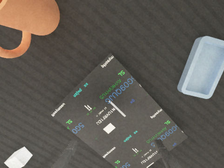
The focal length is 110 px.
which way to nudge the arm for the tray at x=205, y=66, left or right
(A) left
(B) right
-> (B)
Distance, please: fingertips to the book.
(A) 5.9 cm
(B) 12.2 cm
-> (A)
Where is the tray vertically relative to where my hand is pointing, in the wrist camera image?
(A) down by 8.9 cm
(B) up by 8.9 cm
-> (B)
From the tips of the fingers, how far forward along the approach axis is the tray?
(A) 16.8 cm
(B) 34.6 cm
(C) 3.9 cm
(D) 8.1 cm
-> (D)
